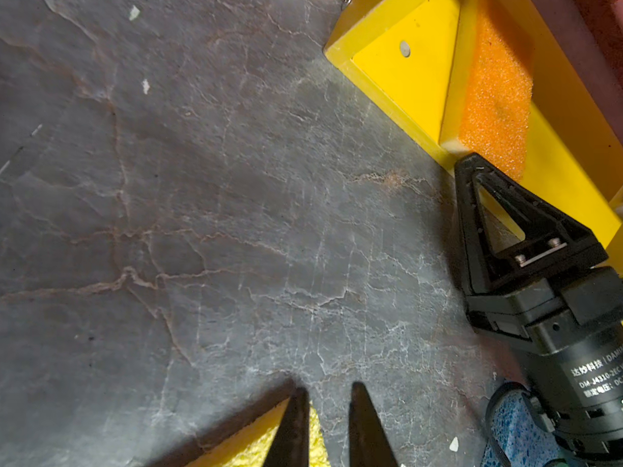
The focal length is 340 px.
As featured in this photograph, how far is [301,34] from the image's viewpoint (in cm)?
18.4

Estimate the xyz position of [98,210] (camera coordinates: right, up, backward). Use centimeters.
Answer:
(-8.1, 0.9, -13.6)

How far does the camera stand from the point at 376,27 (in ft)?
0.526

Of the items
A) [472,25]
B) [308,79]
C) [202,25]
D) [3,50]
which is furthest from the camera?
[472,25]

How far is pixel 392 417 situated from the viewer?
0.206 meters

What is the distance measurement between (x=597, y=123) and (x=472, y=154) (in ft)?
0.919

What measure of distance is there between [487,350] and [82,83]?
0.285 meters

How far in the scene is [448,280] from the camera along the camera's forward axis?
0.238m

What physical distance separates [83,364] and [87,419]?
0.018 metres

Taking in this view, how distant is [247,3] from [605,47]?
528mm

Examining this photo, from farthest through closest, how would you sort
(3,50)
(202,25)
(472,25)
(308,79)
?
(472,25) > (308,79) > (202,25) > (3,50)

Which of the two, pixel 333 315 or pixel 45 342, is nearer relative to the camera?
pixel 45 342

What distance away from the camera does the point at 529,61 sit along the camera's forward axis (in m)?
0.247

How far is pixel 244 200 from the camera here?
0.165m

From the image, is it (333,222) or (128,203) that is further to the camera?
(333,222)

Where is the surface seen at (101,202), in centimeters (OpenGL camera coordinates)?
(-8.0, 1.1, -13.6)

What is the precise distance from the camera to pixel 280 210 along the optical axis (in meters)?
0.174

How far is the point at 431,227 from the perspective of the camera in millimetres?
231

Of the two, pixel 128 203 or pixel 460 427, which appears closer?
pixel 128 203

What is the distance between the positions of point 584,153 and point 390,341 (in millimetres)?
306

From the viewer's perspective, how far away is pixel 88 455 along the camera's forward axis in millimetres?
133

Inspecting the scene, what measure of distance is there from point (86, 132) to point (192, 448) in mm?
126

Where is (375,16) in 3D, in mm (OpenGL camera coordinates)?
(31, 96, -155)
